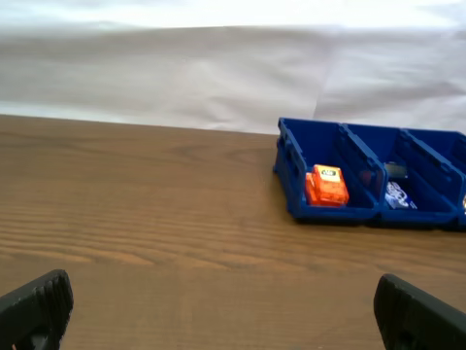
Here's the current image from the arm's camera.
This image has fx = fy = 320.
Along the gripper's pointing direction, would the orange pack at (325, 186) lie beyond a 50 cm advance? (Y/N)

N

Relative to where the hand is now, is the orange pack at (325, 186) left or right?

Going by the photo, right.

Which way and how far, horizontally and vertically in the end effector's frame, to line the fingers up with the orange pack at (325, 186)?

Go 11.8 cm right and 11.3 cm down.

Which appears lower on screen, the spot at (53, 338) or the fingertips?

The spot at (53, 338) is lower in the photo.

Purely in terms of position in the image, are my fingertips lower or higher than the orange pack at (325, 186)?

In the image, the fingertips appear lower than the orange pack at (325, 186).

